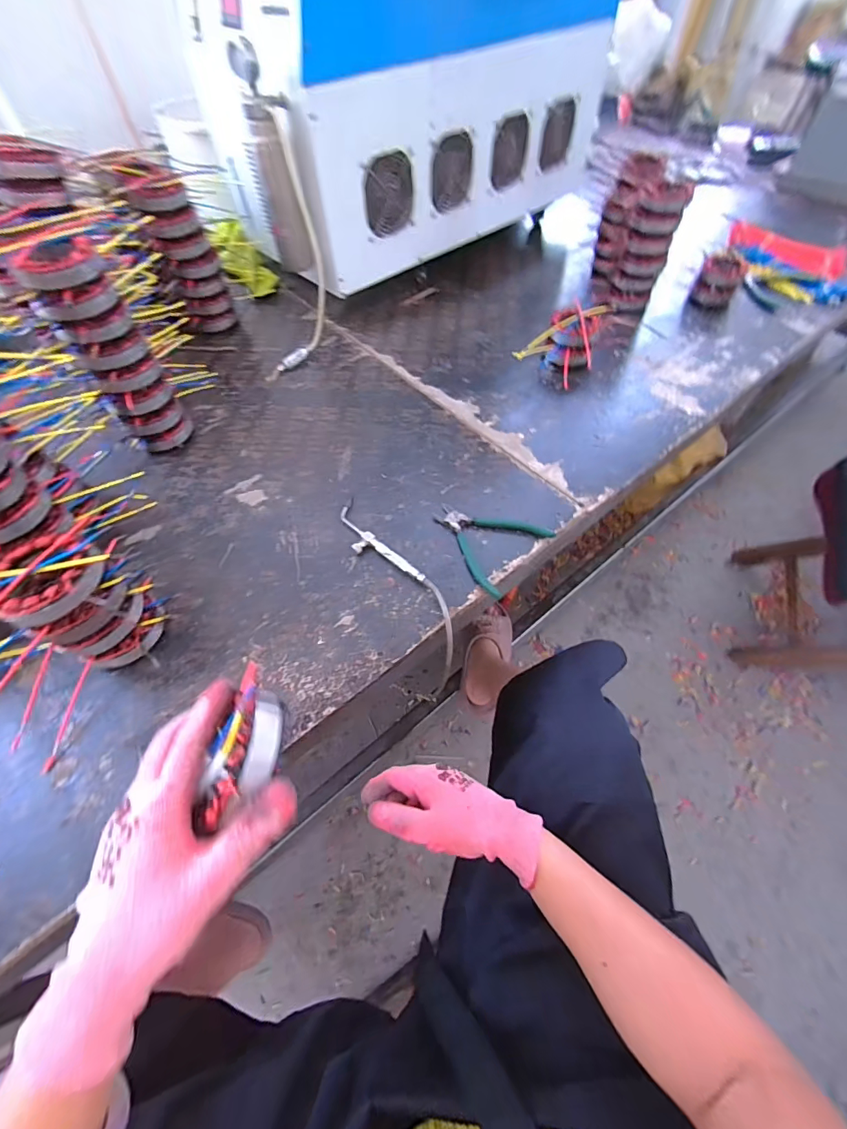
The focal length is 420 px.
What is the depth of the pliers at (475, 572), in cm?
54.3
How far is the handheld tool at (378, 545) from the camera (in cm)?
53.7
